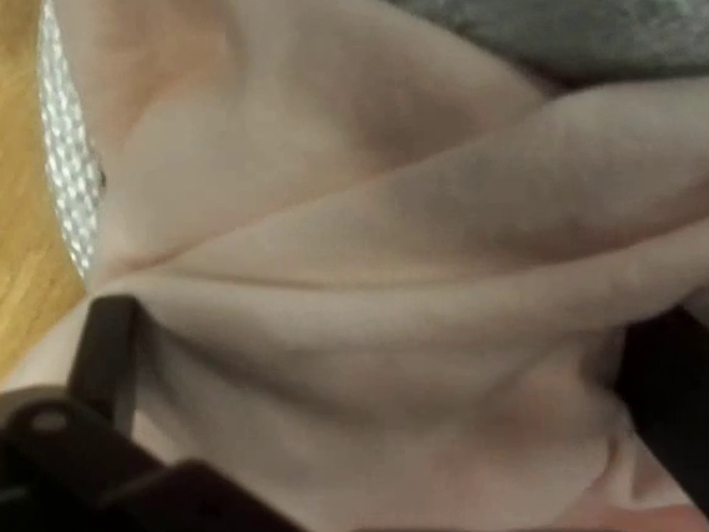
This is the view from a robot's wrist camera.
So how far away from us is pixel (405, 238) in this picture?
Depth: 15.1 centimetres.
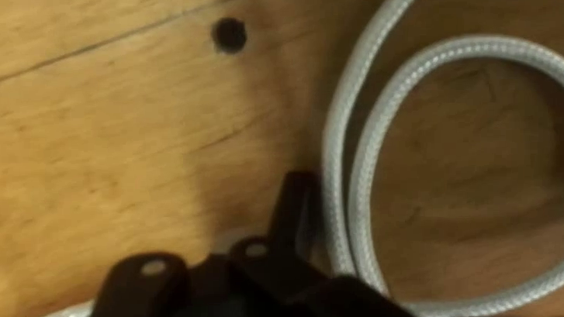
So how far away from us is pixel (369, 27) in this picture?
Depth: 14.1 centimetres.
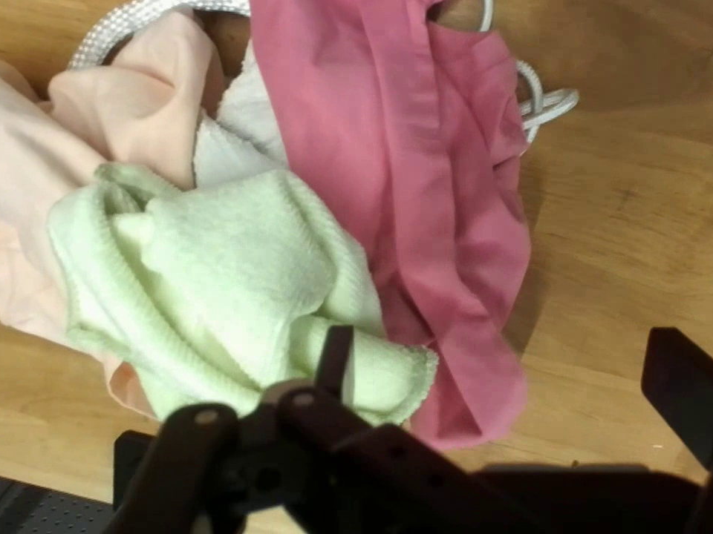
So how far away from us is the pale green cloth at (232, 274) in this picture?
Depth: 18.7 centimetres.
